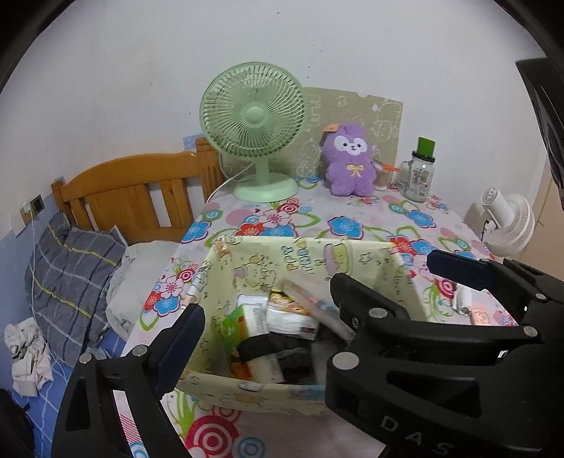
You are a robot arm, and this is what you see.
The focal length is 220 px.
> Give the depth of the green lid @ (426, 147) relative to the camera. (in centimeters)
44.7 centimeters
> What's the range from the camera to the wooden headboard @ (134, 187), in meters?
0.631 meters
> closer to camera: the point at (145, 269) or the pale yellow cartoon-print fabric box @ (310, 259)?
the pale yellow cartoon-print fabric box @ (310, 259)
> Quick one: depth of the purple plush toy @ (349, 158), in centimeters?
50.5 centimeters
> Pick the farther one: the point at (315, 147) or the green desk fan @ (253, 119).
the point at (315, 147)
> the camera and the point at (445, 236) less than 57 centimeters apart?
yes
